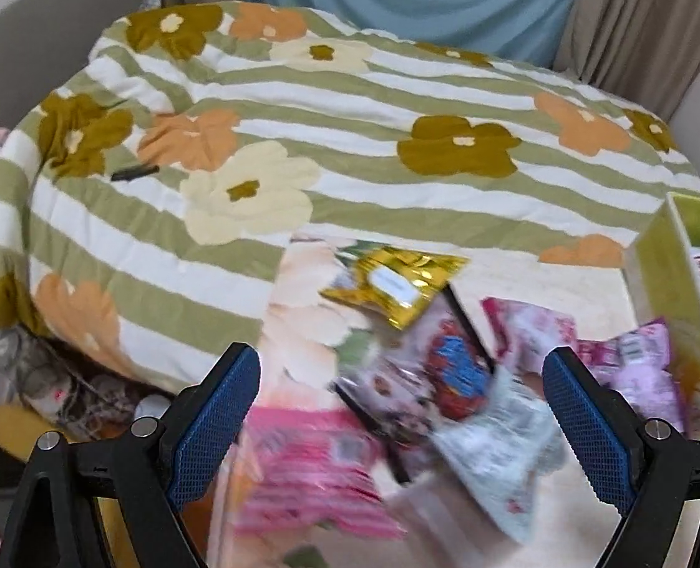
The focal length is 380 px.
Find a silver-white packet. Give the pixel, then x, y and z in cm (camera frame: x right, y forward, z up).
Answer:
(503,444), at (9.9, 22.7, -11.0)

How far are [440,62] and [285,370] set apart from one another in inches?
37.86

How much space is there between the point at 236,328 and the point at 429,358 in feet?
1.233

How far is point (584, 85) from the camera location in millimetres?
1006

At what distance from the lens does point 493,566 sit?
23.7 cm

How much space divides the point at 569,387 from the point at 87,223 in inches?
30.12

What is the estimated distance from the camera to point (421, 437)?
0.869ft

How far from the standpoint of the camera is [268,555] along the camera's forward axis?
0.803ft

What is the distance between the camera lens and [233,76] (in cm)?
85.5

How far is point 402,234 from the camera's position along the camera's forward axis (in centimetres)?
64.1

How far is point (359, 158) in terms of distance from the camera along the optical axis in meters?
0.735

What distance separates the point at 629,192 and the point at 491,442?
32.98 inches

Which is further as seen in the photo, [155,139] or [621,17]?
[621,17]

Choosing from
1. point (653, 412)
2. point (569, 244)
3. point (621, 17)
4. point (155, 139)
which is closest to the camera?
point (653, 412)

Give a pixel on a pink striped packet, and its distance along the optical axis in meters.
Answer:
(310, 462), 0.231 meters

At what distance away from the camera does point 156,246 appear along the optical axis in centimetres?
61.8

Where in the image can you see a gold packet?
(394,285)

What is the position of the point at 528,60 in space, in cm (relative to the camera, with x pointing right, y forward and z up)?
(68.6, 121.2, 88.0)

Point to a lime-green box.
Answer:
[684, 300]

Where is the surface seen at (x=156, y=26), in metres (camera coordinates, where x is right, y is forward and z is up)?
(-0.579, 0.800, 0.690)

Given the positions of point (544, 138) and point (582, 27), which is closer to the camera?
point (544, 138)

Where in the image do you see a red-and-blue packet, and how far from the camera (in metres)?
[453, 363], 0.270 metres

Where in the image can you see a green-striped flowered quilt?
[341,126]
